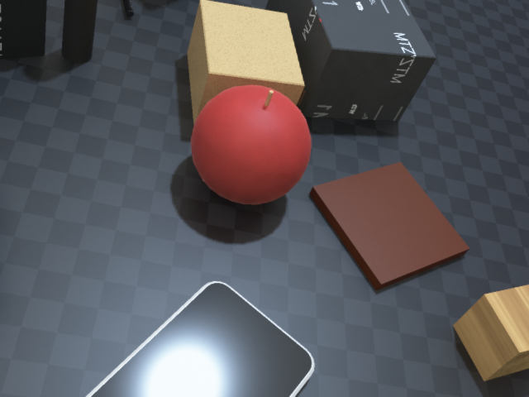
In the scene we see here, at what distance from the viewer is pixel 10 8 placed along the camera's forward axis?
16.08 inches

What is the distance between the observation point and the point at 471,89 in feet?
1.869

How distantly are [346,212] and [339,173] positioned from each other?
42 mm

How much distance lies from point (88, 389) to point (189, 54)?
0.259 metres

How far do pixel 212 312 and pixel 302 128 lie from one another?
11.7 centimetres

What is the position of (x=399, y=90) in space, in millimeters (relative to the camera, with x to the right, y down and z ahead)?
(99, -79, 484)

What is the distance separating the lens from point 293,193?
0.433 metres

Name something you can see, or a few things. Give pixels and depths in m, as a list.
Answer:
- box (356, 56): 0.448 m

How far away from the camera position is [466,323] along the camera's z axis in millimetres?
390

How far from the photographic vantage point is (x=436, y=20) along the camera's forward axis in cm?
62.8

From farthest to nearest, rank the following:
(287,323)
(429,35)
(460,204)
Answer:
(429,35)
(460,204)
(287,323)

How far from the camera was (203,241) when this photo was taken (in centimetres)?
38.9

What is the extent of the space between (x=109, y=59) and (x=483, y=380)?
32.3 centimetres

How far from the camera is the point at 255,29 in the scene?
0.453 metres

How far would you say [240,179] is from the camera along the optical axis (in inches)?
14.70

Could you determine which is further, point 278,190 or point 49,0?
point 49,0

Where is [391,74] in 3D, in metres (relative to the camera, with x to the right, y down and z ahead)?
(0.090, -0.088, 0.469)

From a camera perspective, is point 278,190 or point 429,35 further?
point 429,35
